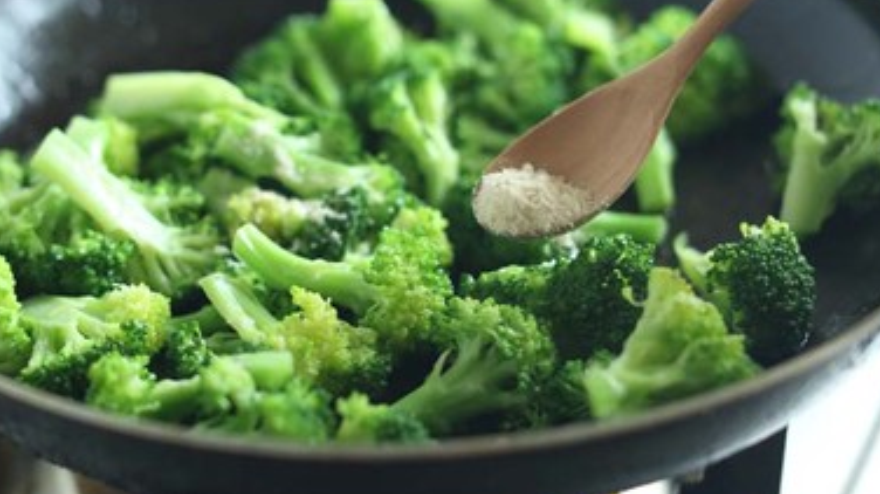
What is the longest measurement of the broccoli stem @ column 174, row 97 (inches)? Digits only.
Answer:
1.8
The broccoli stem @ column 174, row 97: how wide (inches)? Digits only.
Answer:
0.6
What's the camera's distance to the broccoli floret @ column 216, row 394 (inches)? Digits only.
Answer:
20.9
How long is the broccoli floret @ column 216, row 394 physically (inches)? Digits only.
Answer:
2.1
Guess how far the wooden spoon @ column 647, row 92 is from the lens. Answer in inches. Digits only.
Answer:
23.6
